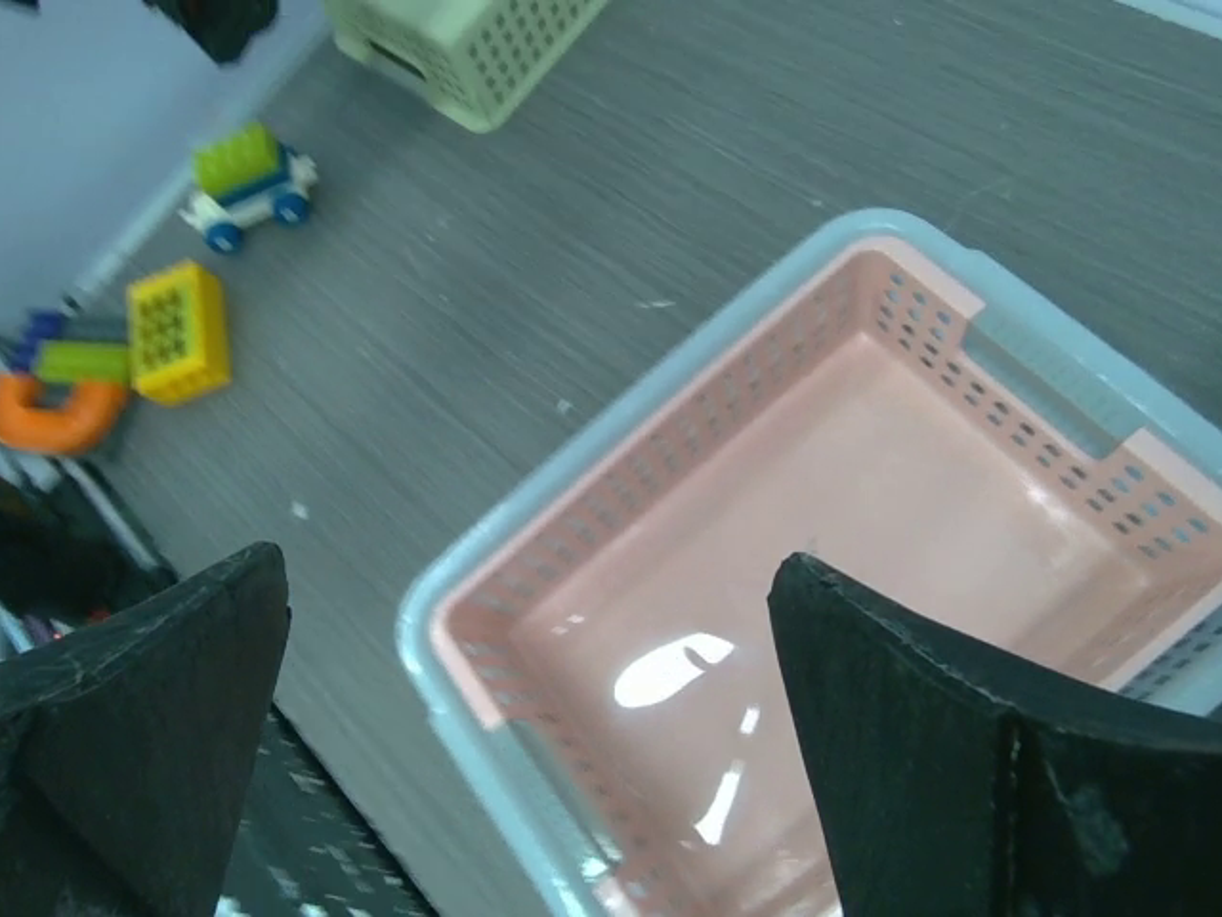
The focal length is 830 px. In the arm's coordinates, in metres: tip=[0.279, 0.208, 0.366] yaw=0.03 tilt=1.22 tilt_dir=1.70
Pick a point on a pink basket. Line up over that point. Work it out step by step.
Pink basket: at (842, 447)
Spot straight below the gripper: (700, 692)
Gap right in the image ≈ 0.087 m
Gap up in the image ≈ 0.128 m
Image right, in the arm's axes = (cos(yaw), sin(yaw)) = (cos(0.03), sin(0.03)) = (1.000, 0.030)
Image up, in the arm's axes = (-sin(yaw), cos(yaw)) = (-0.030, 1.000)
Move = gap right × image right + gap up × image up = 0.087 × (1.000, 0.030) + 0.128 × (-0.030, 1.000) = (0.083, 0.131) m
Goal = tip + move = (0.279, 0.208) + (0.083, 0.131) = (0.362, 0.339) m
Distance to move = √(0.083² + 0.131²) = 0.155 m
Lined up before moving (within 0.02 m)? 0.155 ≥ 0.02, so no
